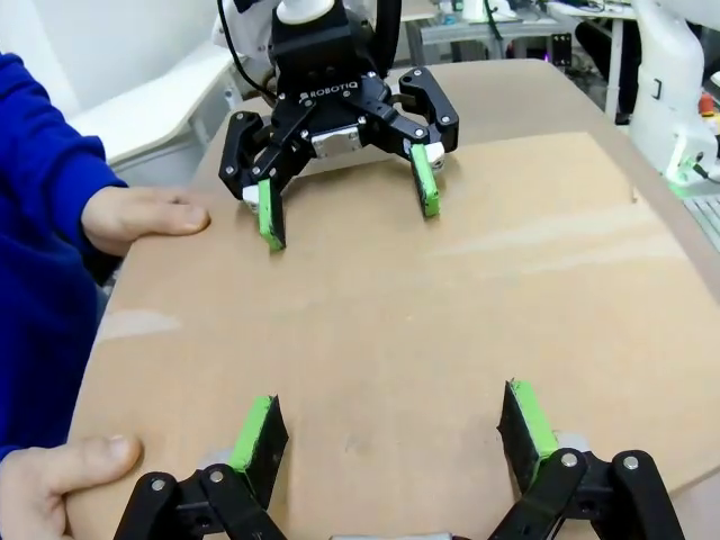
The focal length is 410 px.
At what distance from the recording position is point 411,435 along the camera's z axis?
0.145 m

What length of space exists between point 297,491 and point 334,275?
0.109 m

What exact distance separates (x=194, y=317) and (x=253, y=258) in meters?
0.050

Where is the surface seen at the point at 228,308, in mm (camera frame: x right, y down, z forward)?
(-70, 17, 210)

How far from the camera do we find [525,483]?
0.102m

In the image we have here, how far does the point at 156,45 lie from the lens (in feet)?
5.544

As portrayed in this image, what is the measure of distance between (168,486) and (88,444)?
0.098m

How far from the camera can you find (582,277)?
178mm

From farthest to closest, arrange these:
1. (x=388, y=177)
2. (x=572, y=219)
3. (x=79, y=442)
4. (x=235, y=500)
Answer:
(x=388, y=177) → (x=572, y=219) → (x=79, y=442) → (x=235, y=500)

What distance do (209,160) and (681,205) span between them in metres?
0.617

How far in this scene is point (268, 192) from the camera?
0.761 feet

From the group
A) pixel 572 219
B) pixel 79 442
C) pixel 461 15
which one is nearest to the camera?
pixel 79 442

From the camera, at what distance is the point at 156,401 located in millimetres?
177

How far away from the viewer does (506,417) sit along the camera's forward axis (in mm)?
130

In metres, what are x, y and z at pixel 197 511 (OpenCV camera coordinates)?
(-0.044, 0.063, 0.091)

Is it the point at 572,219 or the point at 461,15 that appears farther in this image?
the point at 461,15

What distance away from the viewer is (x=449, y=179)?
24.9cm

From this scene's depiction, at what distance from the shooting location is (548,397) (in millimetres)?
144

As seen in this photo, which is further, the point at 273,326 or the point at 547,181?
the point at 547,181

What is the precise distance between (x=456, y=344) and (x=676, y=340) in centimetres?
10.5

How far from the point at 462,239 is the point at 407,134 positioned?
0.232 ft

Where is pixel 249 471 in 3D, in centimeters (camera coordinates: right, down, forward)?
(-3.1, 5.5, 10.3)

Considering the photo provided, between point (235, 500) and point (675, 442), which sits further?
point (675, 442)
